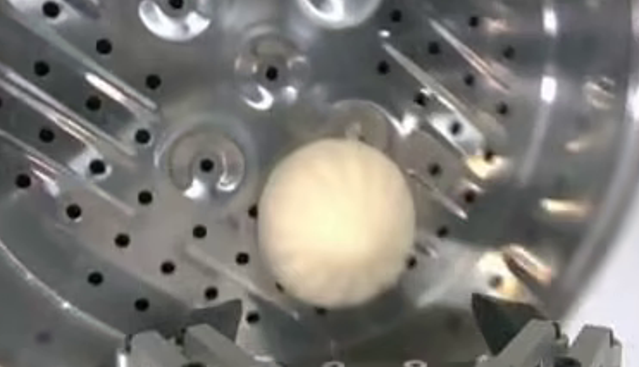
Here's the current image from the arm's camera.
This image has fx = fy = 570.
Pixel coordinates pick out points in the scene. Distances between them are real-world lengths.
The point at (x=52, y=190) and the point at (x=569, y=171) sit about 23 cm from each other.
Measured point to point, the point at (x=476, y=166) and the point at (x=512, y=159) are 2 cm apart.
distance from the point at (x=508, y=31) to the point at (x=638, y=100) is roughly 7 cm
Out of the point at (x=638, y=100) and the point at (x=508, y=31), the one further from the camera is the point at (x=508, y=31).
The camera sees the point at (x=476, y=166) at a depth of 29 cm.
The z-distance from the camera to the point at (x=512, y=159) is 28 cm.
